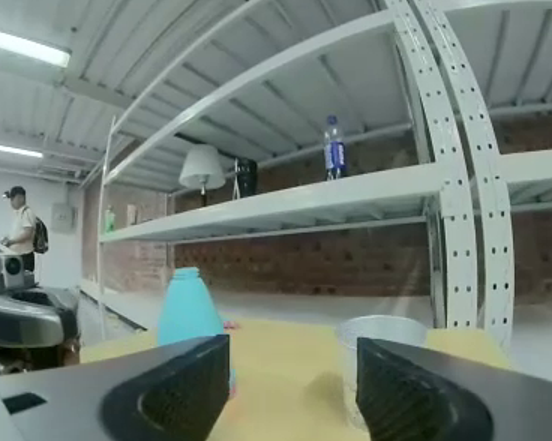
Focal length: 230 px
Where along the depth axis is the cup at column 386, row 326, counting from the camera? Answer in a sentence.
Its depth is about 17.7cm.
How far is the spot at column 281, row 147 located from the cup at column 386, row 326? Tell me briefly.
Roughly 112.4cm in a straight line.
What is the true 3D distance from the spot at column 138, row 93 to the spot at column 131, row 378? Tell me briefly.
Roughly 333.1cm in a straight line.
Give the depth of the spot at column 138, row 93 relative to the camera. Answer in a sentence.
It's about 242.5cm away.
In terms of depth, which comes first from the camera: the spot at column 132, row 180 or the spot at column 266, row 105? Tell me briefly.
Going with the spot at column 266, row 105.
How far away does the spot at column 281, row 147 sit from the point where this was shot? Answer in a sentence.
It's roughly 118.8cm from the lens.
